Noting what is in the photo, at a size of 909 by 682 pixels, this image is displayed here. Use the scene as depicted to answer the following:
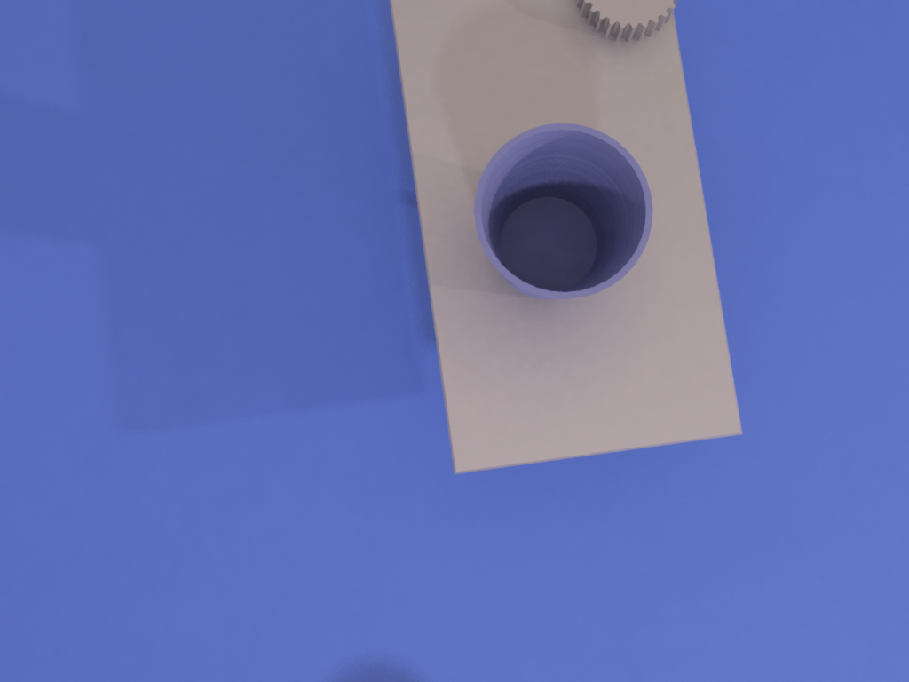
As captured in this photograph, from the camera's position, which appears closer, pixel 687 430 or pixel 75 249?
pixel 687 430

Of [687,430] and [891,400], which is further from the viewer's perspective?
[891,400]

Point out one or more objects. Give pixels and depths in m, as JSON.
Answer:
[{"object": "cup", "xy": [563, 211], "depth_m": 0.589}]

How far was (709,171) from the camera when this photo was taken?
27.01 inches

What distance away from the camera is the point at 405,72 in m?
0.601

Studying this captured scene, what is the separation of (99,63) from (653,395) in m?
0.379

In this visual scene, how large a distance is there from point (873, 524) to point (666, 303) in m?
0.195

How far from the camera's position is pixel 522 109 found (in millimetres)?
599

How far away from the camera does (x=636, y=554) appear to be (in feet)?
2.172

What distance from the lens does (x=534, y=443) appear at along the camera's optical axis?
581mm

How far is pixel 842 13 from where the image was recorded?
0.697 m

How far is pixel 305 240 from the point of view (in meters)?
0.681

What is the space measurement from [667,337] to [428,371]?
0.493 feet

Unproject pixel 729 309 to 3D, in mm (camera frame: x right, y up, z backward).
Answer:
(159, 18, -677)

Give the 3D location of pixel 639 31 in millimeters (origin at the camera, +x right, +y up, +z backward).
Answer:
(94, 156, -593)

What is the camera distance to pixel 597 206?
22.44 inches

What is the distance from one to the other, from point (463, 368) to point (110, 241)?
0.237 metres
